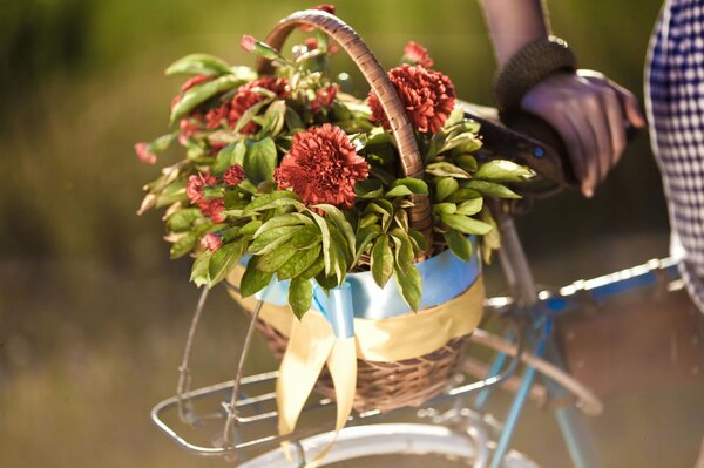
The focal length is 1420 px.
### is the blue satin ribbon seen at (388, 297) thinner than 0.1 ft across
no

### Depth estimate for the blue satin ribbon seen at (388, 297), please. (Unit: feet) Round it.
5

